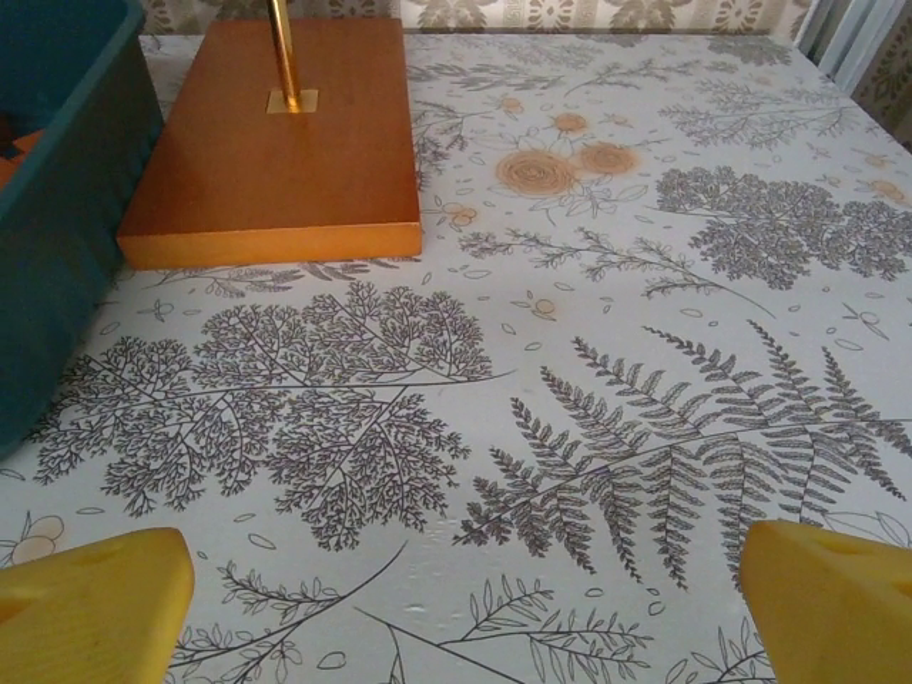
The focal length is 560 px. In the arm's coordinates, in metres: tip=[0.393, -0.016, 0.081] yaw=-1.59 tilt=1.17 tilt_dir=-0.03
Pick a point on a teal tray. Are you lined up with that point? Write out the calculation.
Teal tray: at (49, 56)
Going straight down, the gripper lands at: (459, 651)
Offset right in the image ~ -0.199 m
Offset up in the image ~ 0.250 m
Image right, in the arm's axes = (cos(yaw), sin(yaw)) = (cos(-1.59), sin(-1.59)) = (-0.019, -1.000)
Image up, in the arm's axes = (-sin(yaw), cos(yaw)) = (1.000, -0.019)
Move = offset right * image right + offset up * image up = -0.199 * (-0.019, -1.000) + 0.250 * (1.000, -0.019) = (0.254, 0.194) m
New position = tip + move = (0.393, -0.016) + (0.254, 0.194) = (0.647, 0.178) m
Distance to move = sqrt(0.254**2 + 0.194**2) = 0.320 m
Lined up (within 0.02 m)? 0.320 >= 0.02, so no
